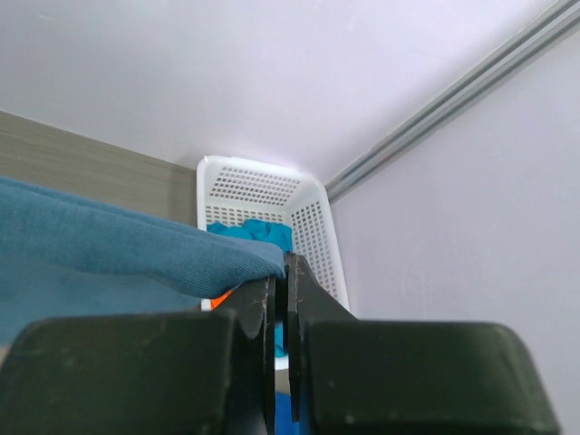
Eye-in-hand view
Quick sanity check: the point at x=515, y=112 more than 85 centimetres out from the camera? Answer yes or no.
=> no
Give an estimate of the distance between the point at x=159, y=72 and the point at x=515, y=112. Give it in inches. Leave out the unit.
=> 19.0
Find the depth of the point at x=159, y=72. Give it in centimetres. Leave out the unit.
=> 49.8
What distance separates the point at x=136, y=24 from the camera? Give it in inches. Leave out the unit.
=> 17.2
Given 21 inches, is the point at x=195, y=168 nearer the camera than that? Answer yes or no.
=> no
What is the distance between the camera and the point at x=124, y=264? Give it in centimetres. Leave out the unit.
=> 10.9
